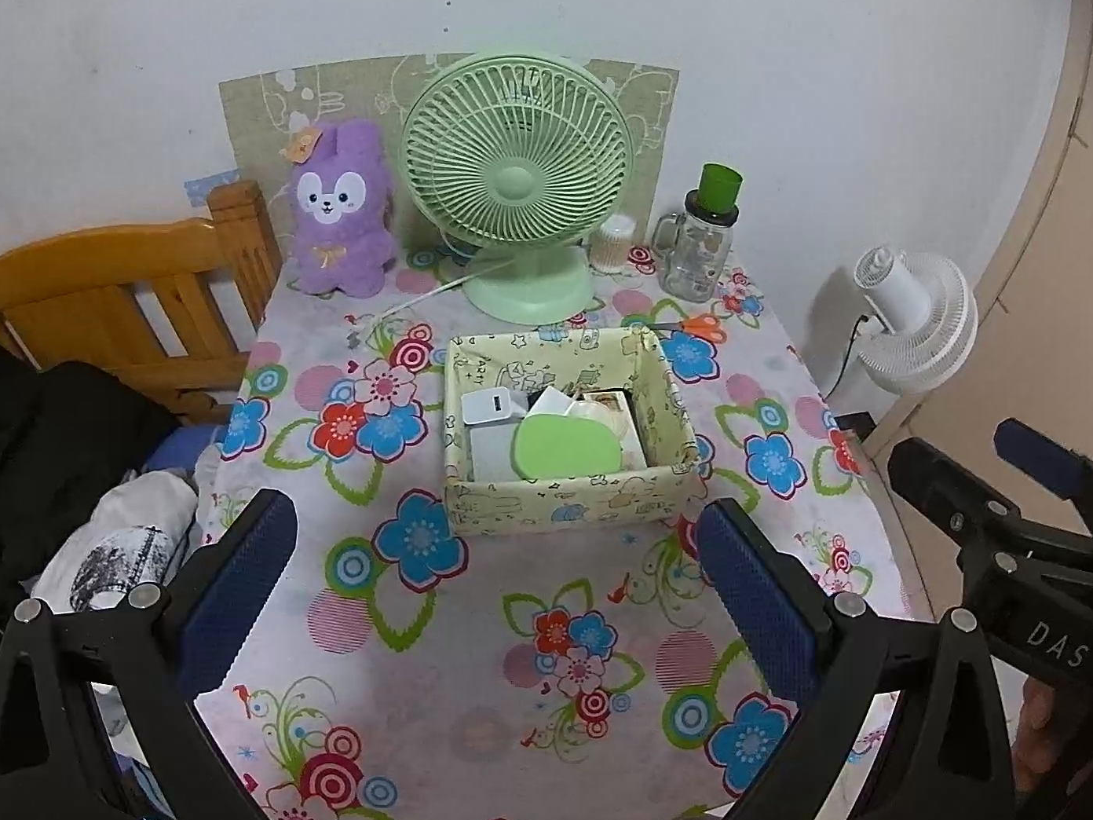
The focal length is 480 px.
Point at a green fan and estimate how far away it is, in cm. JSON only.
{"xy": [517, 149], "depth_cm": 38.1}
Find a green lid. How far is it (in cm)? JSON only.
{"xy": [717, 192], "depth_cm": 51.4}
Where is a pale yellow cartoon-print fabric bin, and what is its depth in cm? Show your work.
Pixel: (586, 358)
Edge pixels: (558, 329), (577, 527)
Size in the image = sqrt((577 - 558)^2 + (527 - 329)^2) = 199 px
Physical size: about 17.7 cm
Distance = focal length * physical size / size in the image = 480 * 17.7 / 199 = 42.7 cm
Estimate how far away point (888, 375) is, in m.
0.662
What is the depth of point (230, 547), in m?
0.081
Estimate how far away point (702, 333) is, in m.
0.586
